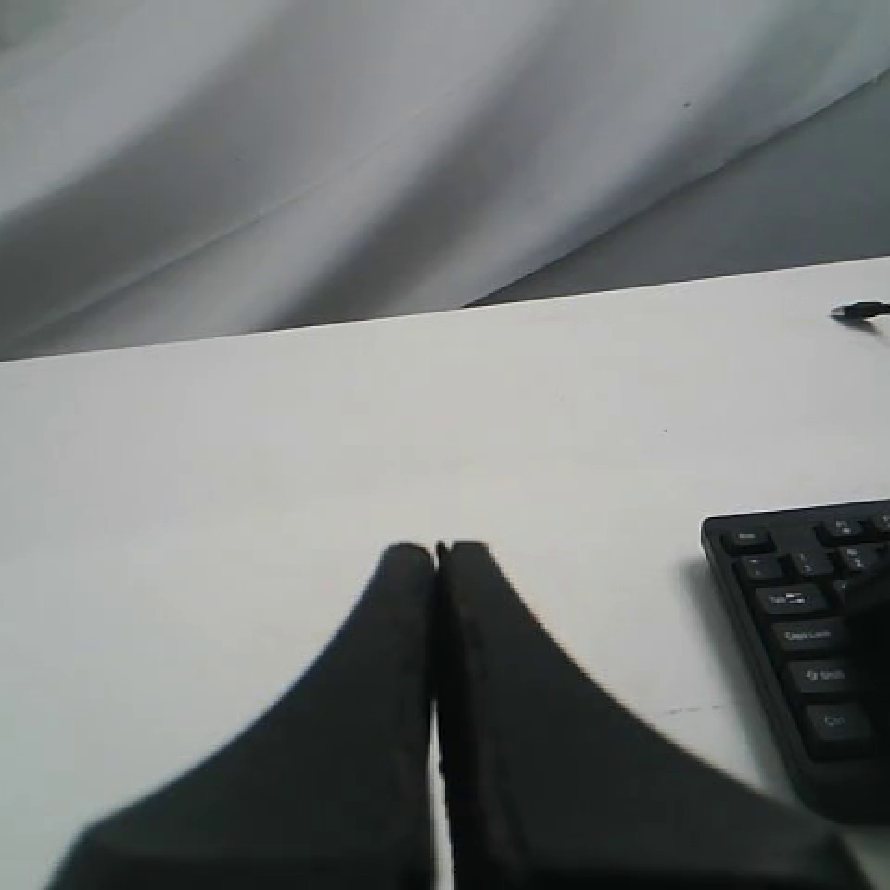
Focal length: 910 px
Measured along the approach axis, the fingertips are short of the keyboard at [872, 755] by 12.7 centimetres.
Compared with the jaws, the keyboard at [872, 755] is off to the right.
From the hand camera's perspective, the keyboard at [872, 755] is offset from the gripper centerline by 12.9 centimetres down.
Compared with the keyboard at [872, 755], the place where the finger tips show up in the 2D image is higher.
